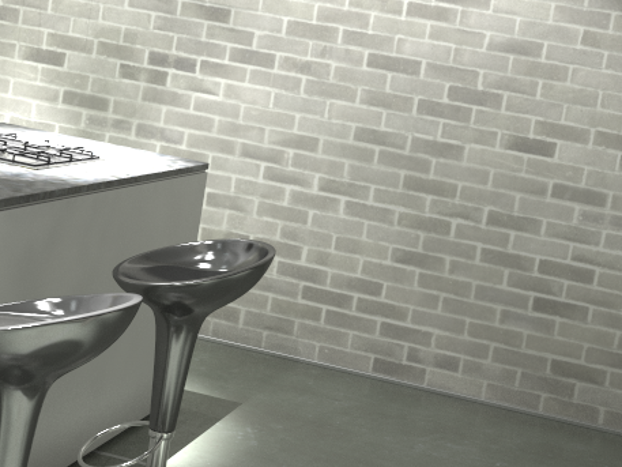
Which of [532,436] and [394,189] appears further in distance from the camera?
[394,189]

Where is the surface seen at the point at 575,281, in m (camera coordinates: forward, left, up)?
(5.39, -1.19, -0.22)

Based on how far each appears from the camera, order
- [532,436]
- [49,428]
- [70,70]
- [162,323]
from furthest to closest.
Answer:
[70,70] > [532,436] > [49,428] > [162,323]

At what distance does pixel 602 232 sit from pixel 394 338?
42.9 inches

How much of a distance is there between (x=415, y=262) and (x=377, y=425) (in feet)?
2.90

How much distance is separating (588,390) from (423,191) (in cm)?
117

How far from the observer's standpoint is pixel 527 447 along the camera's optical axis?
505 cm

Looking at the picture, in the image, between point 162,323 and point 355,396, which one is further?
point 355,396

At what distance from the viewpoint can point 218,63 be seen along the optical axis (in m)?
5.75

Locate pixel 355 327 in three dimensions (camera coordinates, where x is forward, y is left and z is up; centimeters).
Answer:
(571, -21, -44)

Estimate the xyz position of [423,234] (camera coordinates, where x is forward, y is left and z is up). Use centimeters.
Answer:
(557, -52, -1)

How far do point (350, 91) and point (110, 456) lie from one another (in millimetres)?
2112

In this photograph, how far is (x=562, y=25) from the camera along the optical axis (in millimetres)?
5272

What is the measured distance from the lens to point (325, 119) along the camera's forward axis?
18.5ft

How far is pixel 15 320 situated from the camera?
9.21 feet

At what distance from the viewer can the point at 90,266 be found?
155 inches

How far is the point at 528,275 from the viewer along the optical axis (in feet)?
17.9

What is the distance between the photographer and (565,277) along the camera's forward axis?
213 inches

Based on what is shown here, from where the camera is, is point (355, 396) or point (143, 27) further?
point (143, 27)

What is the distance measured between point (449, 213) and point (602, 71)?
0.94 m

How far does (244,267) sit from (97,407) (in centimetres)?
99

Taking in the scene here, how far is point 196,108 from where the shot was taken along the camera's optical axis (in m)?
5.81

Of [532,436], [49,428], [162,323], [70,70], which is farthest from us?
[70,70]
